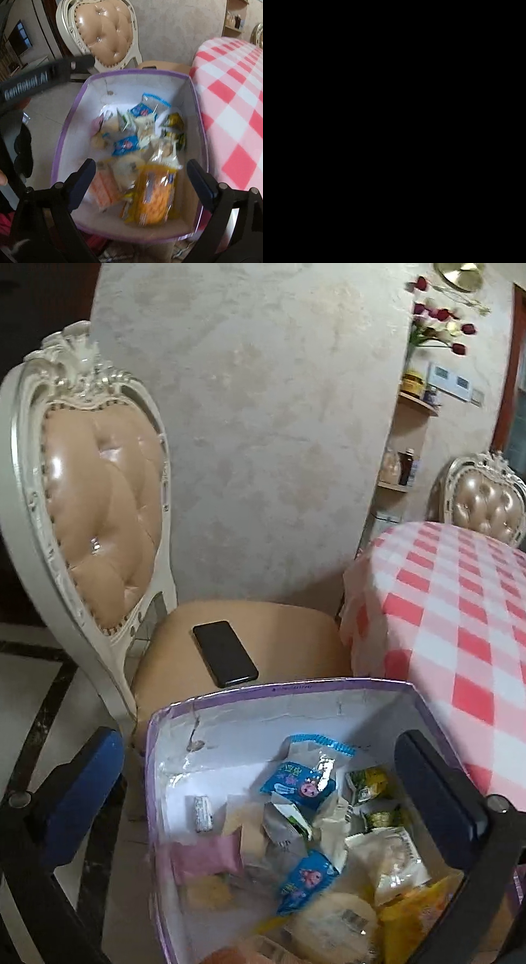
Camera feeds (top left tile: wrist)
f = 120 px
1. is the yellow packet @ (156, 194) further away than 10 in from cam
no
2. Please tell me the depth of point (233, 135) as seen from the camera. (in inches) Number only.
5.5
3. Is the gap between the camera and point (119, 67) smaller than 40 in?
yes
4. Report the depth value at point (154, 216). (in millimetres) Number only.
156
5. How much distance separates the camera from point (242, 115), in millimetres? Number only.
151
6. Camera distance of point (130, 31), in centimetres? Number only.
49.8
